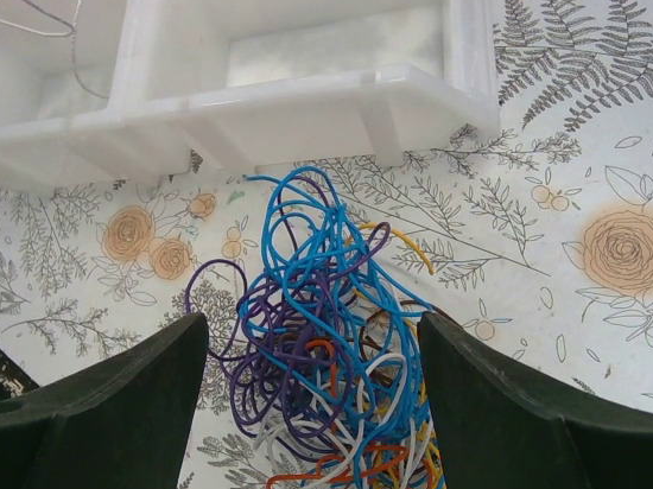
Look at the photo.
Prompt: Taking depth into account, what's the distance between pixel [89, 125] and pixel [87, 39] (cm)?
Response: 14.4

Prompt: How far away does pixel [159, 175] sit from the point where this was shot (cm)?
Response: 30.9

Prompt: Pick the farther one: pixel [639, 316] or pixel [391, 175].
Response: pixel [391, 175]

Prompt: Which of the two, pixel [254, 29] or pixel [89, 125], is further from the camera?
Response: pixel [254, 29]

